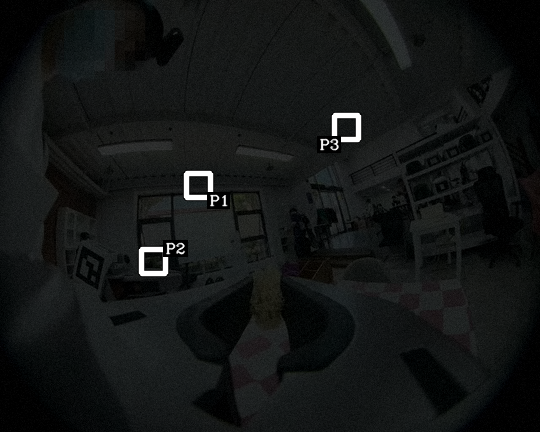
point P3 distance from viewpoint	2.2 m
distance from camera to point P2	2.4 m
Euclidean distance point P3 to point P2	5.4 m
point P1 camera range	3.1 m
